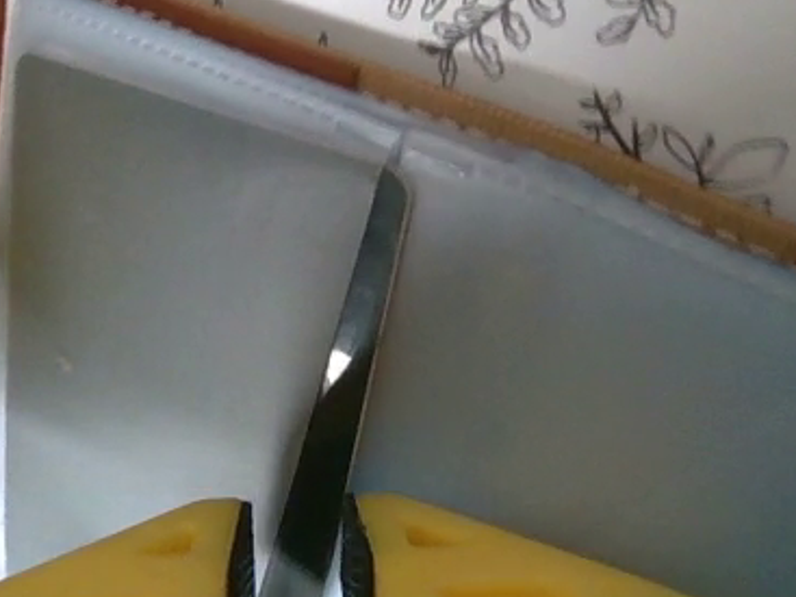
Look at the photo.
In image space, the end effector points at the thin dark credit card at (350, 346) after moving up.
